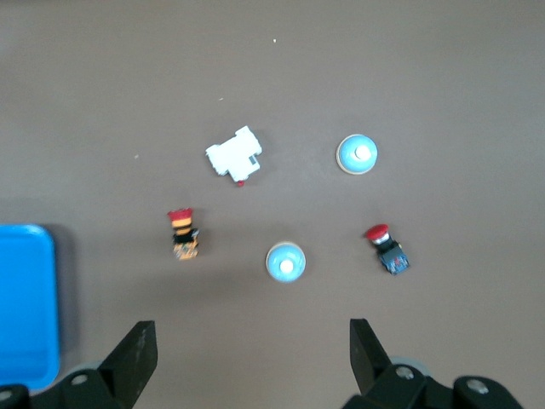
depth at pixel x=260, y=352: 0.553 m.
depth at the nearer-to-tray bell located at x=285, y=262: 0.519 m.
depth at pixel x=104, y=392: 0.096 m.
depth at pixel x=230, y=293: 0.548 m.
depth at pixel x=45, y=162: 0.532 m.
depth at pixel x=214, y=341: 0.551 m.
